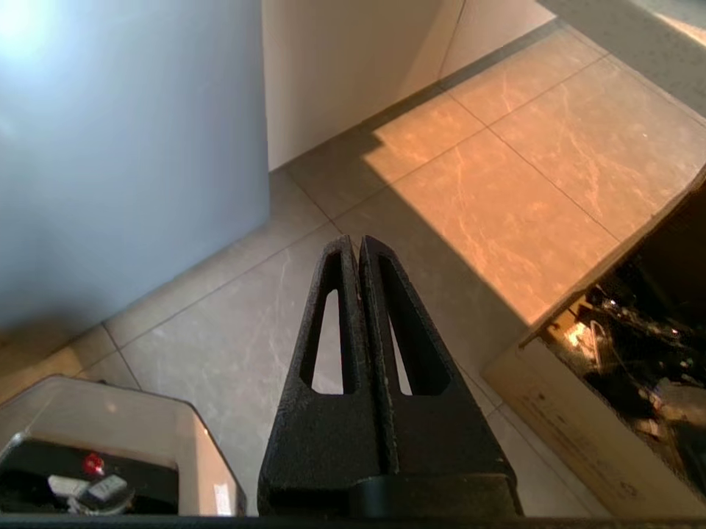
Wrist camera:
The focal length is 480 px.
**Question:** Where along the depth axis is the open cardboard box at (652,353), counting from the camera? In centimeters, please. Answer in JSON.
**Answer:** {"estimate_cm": 114.6}

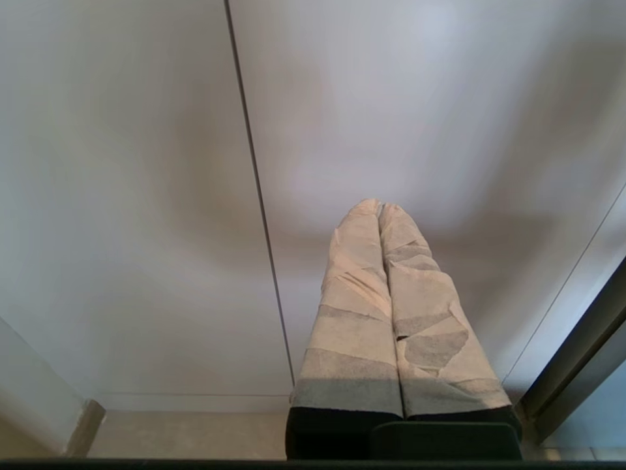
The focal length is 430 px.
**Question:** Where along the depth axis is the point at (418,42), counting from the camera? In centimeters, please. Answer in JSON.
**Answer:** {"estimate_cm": 39.3}

